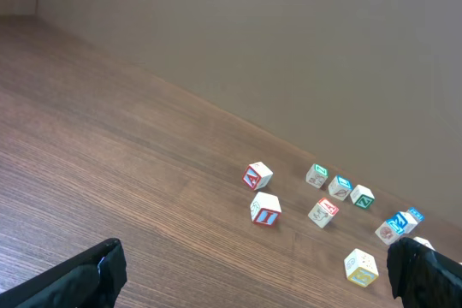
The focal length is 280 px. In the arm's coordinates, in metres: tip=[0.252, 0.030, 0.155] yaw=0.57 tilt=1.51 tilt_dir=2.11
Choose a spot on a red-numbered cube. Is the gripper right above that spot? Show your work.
Red-numbered cube: pixel (257, 174)
Going straight down, the gripper lands: below the image
Offset right in the image ≈ 0.062 m
Offset up in the image ≈ 0.278 m
Image right, in the arm's axes = (cos(yaw), sin(yaw)) = (cos(0.57), sin(0.57)) = (0.842, 0.540)
Image up, in the arm's axes = (-sin(yaw), cos(yaw)) = (-0.540, 0.842)
Move = offset right × image right + offset up × image up = 0.062 × (0.842, 0.540) + 0.278 × (-0.540, 0.842) = (-0.098, 0.268) m
Goal = tip + move = (0.252, 0.030) + (-0.098, 0.268) = (0.154, 0.298) m
Length of the move = √((-0.098)² + 0.268²) = 0.285 m
Lined up (within 0.02 m)? 0.285 ≥ 0.02, so no
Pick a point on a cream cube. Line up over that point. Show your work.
Cream cube: pixel (360, 266)
Going straight down, the gripper lands: below the image
Offset right in the image ≈ 0.205 m
Offset up in the image ≈ 0.164 m
Image right, in the arm's axes = (cos(yaw), sin(yaw)) = (cos(0.57), sin(0.57)) = (0.842, 0.540)
Image up, in the arm's axes = (-sin(yaw), cos(yaw)) = (-0.540, 0.842)
Move = offset right × image right + offset up × image up = 0.205 × (0.842, 0.540) + 0.164 × (-0.540, 0.842) = (0.084, 0.249) m
Goal = tip + move = (0.252, 0.030) + (0.084, 0.249) = (0.336, 0.279) m
Length of the move = √(0.084² + 0.249²) = 0.263 m
Lined up before moving (within 0.02 m)? 0.263 ≥ 0.02, so no
